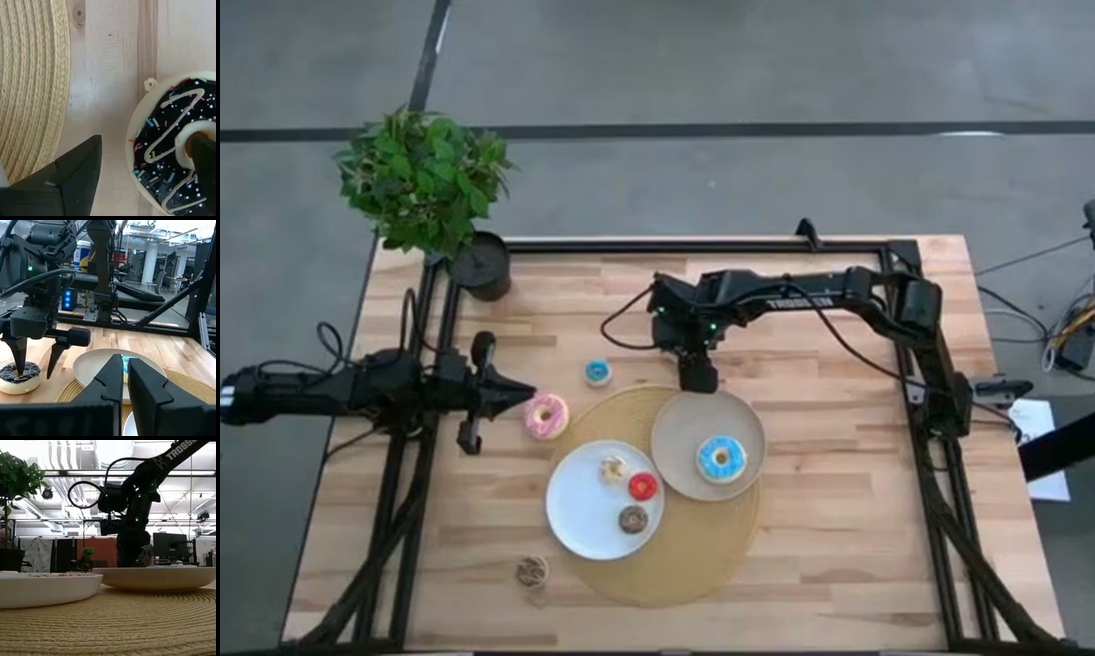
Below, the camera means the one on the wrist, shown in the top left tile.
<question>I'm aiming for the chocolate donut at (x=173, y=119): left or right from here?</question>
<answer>Hmm, right.</answer>
